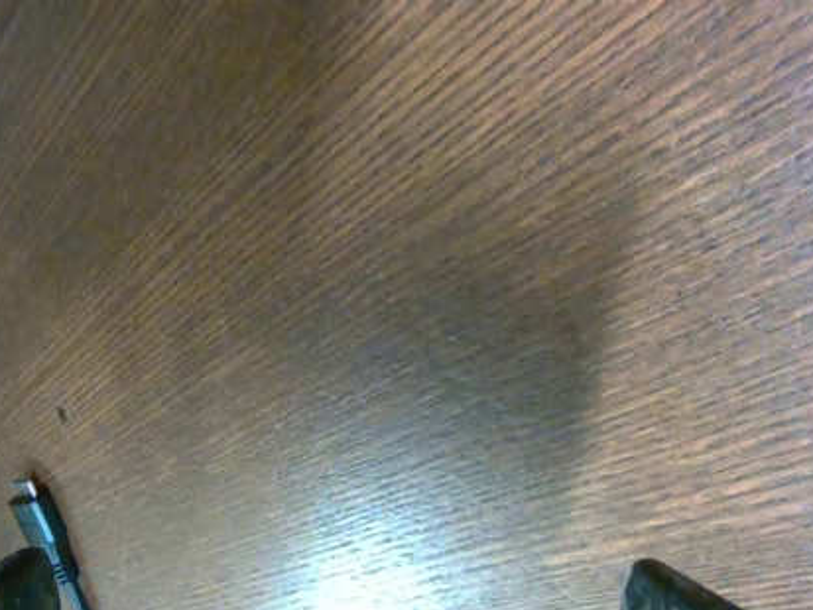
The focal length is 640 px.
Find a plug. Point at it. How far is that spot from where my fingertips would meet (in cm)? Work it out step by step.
Where the fingertips would meet: at (343, 586), depth ~ 9.5 cm
Plug: at (38, 514), depth ~ 23.5 cm
Forward = object depth - fingertip depth = 23.5 - 9.5 = 14.0 cm
Right of the fingertips ~ -11.3 cm
Down from the fingertips ~ 2.5 cm
Total distance = sqrt(forward**2 + right**2 + down**2) = sqrt(14.0**2 + (-11.3)**2 + 2.5**2) = 18.2 cm
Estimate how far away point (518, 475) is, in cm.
13.9
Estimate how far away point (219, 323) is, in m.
0.17
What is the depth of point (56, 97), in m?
0.17
